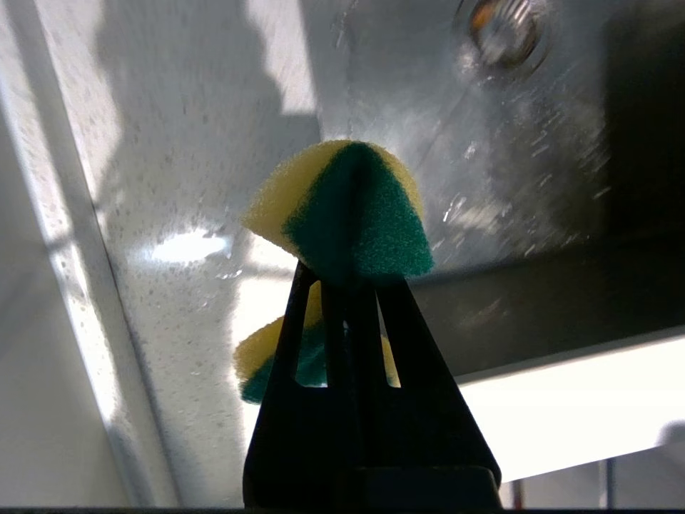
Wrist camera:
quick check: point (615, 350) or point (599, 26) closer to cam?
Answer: point (615, 350)
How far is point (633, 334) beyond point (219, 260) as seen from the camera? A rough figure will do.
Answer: 0.08 metres
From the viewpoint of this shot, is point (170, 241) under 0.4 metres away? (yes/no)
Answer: yes
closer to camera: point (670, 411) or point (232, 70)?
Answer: point (232, 70)
